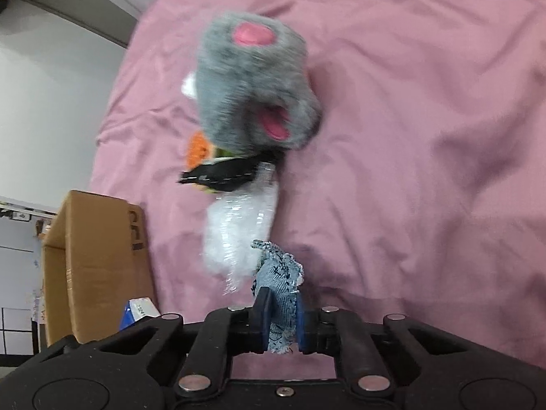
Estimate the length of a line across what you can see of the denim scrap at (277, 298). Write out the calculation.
Physical span: about 5.0 cm
Edge pixels: (277, 246), (278, 353)
Apparent span = sqrt((278 - 277)^2 + (353 - 246)^2) = 107 px
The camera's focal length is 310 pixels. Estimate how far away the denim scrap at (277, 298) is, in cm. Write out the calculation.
Depth = focal length * physical span / apparent span = 310 * 5.0 / 107 = 14.5 cm
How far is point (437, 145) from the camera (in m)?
0.135
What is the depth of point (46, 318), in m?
0.289
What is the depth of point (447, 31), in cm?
14.3
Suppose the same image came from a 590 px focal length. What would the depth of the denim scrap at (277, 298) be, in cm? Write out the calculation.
Depth = focal length * physical span / apparent span = 590 * 5.0 / 107 = 27.6 cm
